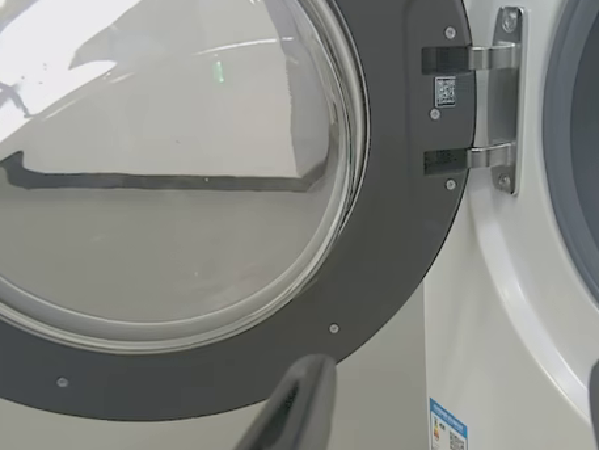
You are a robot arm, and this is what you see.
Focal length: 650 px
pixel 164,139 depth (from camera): 406 millimetres
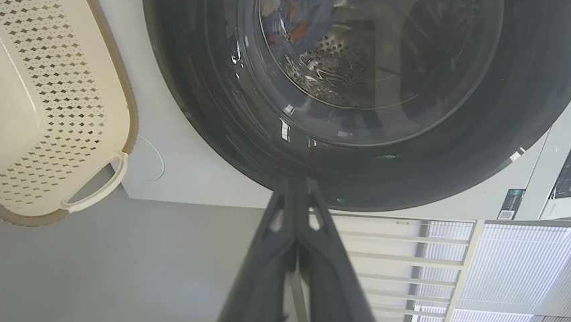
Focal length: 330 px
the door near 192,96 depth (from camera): 384 millimetres
